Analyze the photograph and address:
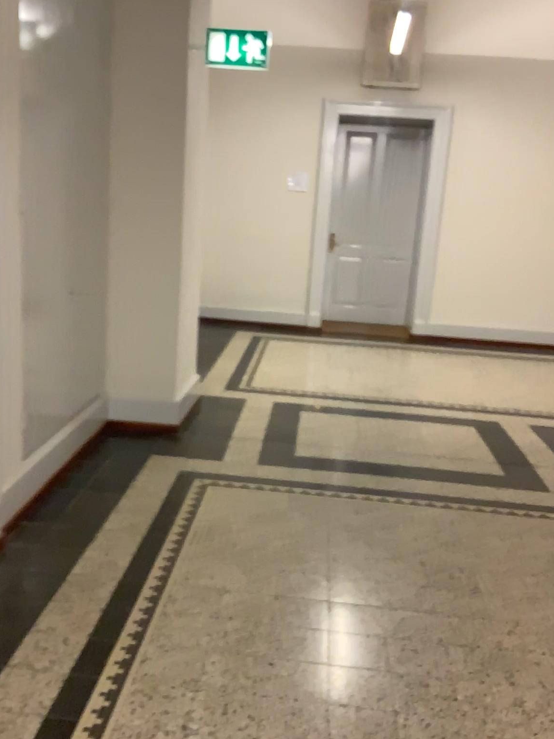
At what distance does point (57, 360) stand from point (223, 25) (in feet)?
8.15

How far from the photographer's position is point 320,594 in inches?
116

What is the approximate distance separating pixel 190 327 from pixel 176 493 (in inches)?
55.5

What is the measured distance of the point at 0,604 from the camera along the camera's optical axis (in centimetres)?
271

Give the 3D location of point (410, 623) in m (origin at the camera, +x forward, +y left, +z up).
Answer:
(2.79, -0.48, -0.91)

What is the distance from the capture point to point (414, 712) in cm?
231

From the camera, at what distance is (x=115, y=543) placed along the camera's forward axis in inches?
127

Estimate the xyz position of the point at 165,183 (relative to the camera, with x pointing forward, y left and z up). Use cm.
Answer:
(443, 64, 107)

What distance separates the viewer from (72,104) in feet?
12.0

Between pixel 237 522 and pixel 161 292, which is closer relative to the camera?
pixel 237 522

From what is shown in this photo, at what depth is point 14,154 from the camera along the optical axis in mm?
2896

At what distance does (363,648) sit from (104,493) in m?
1.62

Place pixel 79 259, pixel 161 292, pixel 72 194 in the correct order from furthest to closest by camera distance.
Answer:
pixel 161 292 → pixel 79 259 → pixel 72 194

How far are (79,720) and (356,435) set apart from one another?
9.74ft

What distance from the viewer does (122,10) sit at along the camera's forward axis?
4.20 metres

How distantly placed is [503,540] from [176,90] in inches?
117

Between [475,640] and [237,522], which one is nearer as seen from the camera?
[475,640]

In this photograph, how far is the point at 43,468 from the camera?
355 centimetres

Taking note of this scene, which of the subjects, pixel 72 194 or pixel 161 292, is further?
pixel 161 292

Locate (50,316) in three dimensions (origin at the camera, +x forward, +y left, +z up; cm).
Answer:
(362, 107, 25)

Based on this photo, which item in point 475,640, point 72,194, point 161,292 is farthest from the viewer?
point 161,292

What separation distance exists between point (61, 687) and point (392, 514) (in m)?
1.90

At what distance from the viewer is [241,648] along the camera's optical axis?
8.42ft
